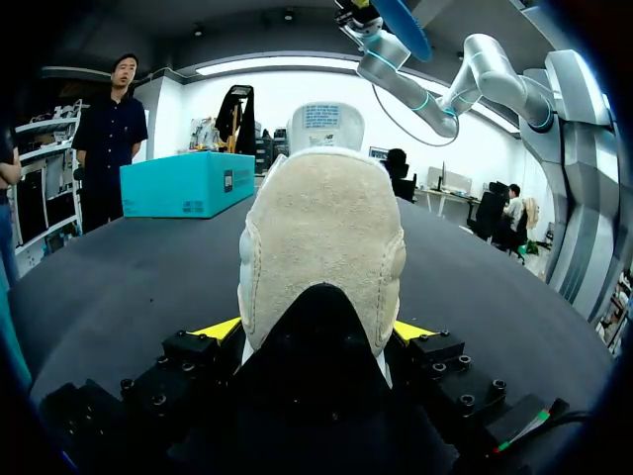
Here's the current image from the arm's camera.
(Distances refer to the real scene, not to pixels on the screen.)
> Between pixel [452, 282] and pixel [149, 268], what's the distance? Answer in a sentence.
As the crow flies, pixel [452, 282] to pixel [149, 268] is 373 millimetres.
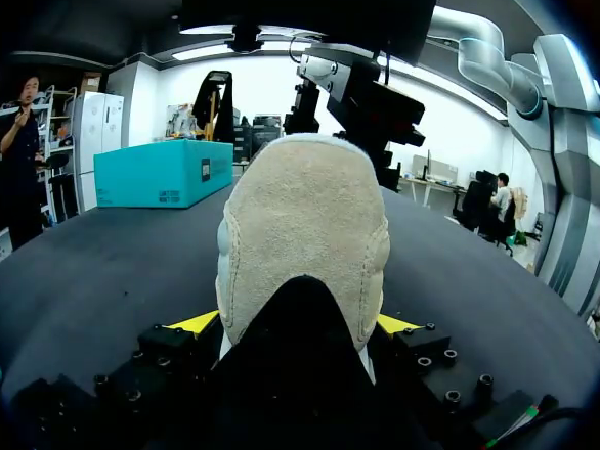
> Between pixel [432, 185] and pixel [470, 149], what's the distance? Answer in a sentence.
As the crow flies, pixel [432, 185] to pixel [470, 149] is 1556 millimetres.
